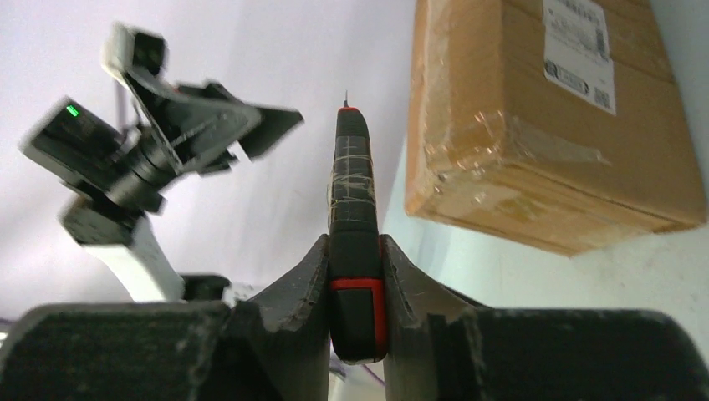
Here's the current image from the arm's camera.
Quick check: how far is the knife at column 354, row 200 from the box at column 535, row 150? Give it in centimetres.
15.6 centimetres
Could you tell me the width of the knife? Give it in centimetres.
1.7 centimetres
Which is nearer to us in this shot, the box or the knife?
The knife
